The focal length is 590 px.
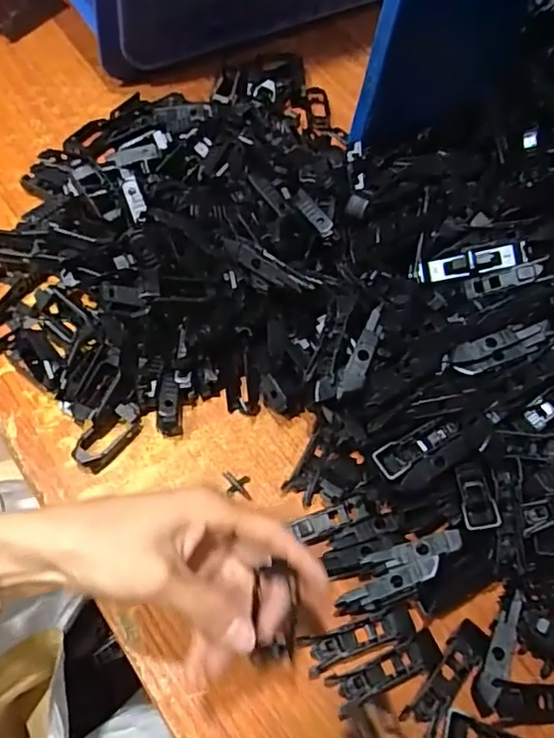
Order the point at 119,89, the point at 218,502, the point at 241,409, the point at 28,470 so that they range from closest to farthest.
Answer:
the point at 218,502 → the point at 28,470 → the point at 241,409 → the point at 119,89

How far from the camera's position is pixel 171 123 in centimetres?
48.6

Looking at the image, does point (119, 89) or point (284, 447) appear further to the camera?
point (119, 89)

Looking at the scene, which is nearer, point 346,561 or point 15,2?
point 346,561

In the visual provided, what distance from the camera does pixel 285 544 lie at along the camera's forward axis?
28.7cm

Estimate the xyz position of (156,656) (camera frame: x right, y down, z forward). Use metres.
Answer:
(-0.068, 0.163, 0.334)

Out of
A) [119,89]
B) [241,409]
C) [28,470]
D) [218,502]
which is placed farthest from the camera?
[119,89]

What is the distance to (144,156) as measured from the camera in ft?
1.558

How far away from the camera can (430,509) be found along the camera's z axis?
36.8 cm

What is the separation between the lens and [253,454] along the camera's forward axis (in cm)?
40.3

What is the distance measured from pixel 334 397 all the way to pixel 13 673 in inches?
10.37

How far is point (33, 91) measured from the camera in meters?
0.547

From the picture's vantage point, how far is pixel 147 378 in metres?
0.389

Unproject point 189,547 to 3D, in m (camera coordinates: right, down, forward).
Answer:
(-0.041, 0.083, 0.275)

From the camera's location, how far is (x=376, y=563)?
1.156 feet

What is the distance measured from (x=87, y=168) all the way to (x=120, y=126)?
0.071m

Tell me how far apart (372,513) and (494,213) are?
0.235m

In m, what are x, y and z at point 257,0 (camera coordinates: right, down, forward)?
(-0.018, -0.346, 0.551)

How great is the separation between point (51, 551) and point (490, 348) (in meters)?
0.279

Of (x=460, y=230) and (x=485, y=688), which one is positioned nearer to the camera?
(x=485, y=688)

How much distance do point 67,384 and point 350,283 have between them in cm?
20.6

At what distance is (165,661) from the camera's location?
33.2 cm

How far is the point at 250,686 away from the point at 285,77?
0.527 meters
